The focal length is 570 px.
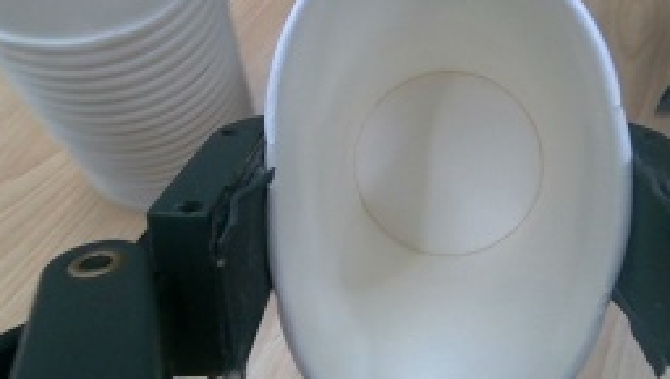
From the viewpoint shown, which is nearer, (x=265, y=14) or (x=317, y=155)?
(x=317, y=155)

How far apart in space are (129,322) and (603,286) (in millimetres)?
69

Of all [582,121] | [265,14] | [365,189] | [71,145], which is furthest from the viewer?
[265,14]

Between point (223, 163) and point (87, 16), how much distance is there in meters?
0.081

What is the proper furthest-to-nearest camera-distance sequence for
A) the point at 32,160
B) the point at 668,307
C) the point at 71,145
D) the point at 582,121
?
1. the point at 32,160
2. the point at 71,145
3. the point at 582,121
4. the point at 668,307

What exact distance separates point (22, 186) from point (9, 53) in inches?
3.93

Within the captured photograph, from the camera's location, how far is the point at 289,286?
0.097 m

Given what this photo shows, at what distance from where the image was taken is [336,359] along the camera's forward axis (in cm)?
9.9

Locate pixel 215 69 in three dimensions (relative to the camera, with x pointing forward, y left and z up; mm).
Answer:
(189, 38, 39)

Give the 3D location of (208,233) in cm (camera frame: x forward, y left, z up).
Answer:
(7.7, 1.6, -0.6)

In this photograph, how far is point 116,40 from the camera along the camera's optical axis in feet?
0.500

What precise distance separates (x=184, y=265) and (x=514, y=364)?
0.057 m

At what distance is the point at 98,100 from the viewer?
171 mm

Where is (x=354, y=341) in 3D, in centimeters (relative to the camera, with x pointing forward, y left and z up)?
(10.5, -0.4, -2.8)

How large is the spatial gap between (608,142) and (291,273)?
58 mm

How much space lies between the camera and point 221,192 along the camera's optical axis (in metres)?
0.082

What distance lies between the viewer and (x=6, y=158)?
0.816 feet

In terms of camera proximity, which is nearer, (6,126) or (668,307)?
(668,307)

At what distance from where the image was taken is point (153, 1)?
152 millimetres

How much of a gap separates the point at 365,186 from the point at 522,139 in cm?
4.2

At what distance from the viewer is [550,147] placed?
0.122m

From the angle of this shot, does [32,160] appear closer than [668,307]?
No

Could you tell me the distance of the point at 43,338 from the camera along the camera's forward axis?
0.065m
